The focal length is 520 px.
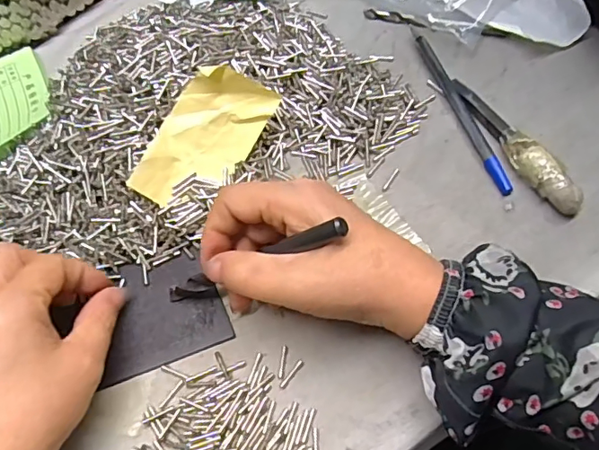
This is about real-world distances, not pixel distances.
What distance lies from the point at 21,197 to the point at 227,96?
141 mm

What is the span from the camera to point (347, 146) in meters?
0.33

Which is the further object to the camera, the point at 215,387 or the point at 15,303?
the point at 215,387

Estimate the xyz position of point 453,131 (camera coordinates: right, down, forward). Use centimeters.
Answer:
(9.8, -6.0, 33.0)

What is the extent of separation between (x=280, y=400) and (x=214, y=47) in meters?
0.23

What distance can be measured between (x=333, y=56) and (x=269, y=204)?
0.498ft

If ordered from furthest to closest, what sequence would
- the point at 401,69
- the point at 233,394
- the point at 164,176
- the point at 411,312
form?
the point at 401,69, the point at 164,176, the point at 233,394, the point at 411,312

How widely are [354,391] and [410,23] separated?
0.26m

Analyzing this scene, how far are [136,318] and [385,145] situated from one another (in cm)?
18.4

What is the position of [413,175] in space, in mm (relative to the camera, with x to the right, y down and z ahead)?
(71, -31, 321)

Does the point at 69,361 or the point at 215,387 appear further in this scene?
the point at 215,387

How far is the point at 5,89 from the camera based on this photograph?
0.38 m

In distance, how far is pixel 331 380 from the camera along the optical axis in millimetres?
271

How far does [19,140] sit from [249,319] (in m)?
0.19

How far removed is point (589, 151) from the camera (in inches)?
12.41

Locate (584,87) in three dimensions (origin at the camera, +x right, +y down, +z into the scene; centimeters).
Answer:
(18.7, -9.0, 33.7)

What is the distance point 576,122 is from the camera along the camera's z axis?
1.069 ft

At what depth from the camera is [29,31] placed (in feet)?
1.28

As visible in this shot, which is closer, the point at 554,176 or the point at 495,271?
the point at 495,271

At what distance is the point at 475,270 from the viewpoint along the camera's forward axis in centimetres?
23.5

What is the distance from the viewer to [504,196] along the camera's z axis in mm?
308

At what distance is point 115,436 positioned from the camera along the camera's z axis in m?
0.27

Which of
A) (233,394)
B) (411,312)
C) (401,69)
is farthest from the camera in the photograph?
(401,69)
